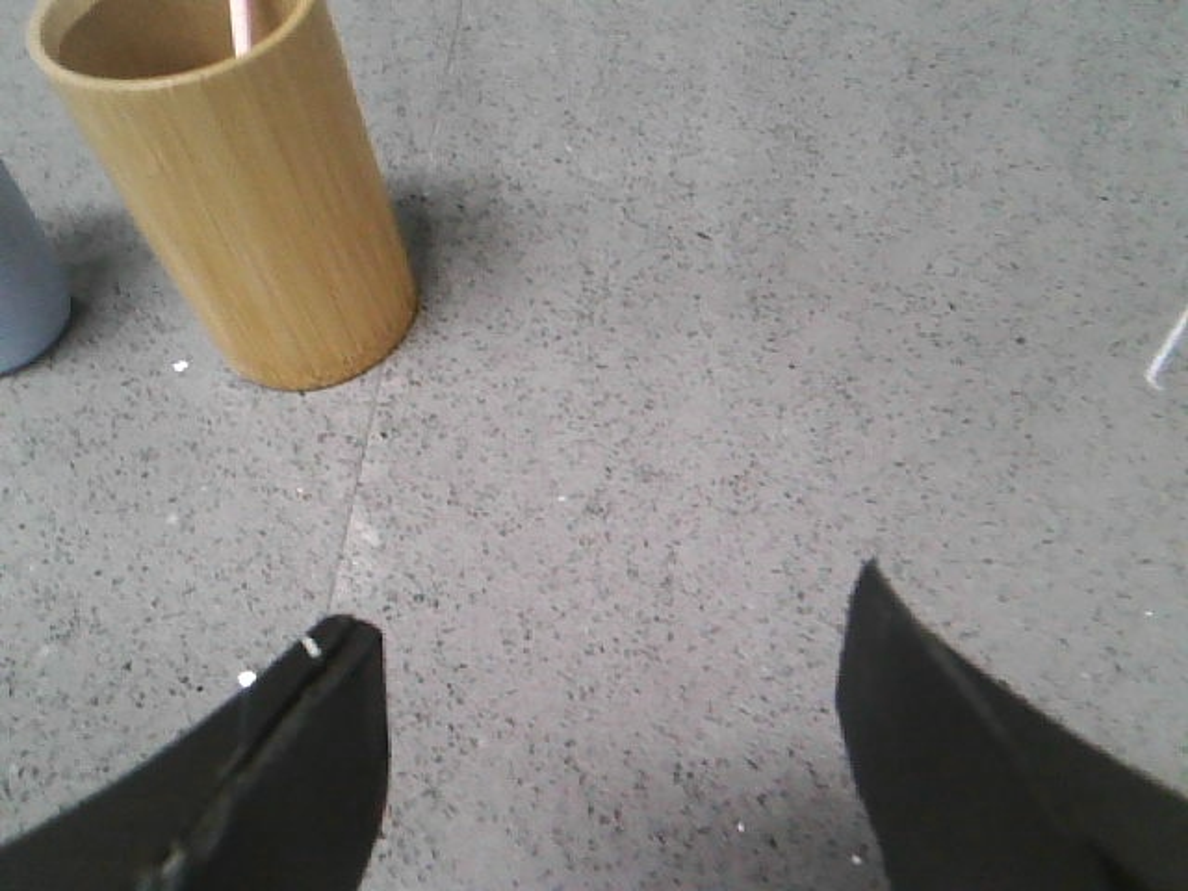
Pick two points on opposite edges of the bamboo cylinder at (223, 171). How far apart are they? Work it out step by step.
Real size ≈ 7.8 cm
Edges: (138, 225), (354, 91)
Size in pixels = sqrt((354 - 138)^2 + (225 - 91)^2) = 254 px
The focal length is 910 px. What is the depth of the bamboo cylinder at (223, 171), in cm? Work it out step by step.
Depth = focal length * real size / size in pixels = 910 * 7.8 / 254 = 27.9 cm
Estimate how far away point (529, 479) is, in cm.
31.7
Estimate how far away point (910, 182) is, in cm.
38.9
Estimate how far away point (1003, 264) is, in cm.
35.9
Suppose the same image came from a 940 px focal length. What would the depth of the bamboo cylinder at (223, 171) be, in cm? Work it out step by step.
Depth = focal length * real size / size in pixels = 940 * 7.8 / 254 = 28.9 cm
